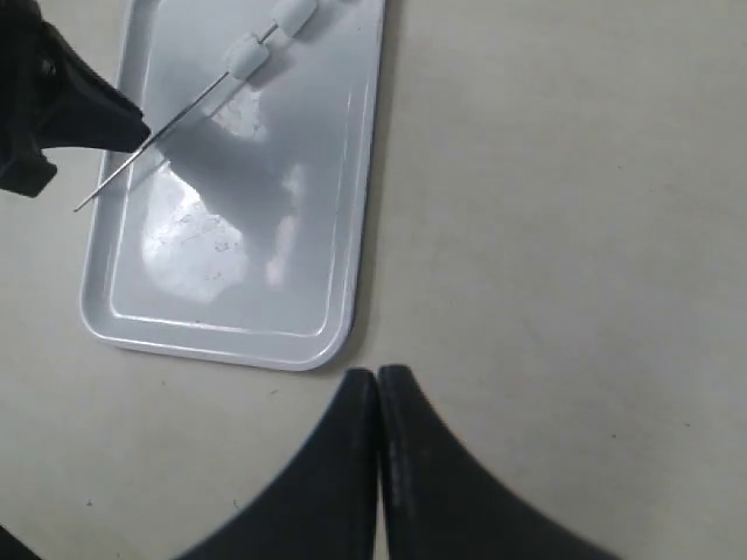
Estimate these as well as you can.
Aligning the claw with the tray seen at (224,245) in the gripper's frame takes 0.089 meters to the left and 0.044 meters down.
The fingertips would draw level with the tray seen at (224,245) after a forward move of 0.233 meters.
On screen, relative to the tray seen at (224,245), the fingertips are lower.
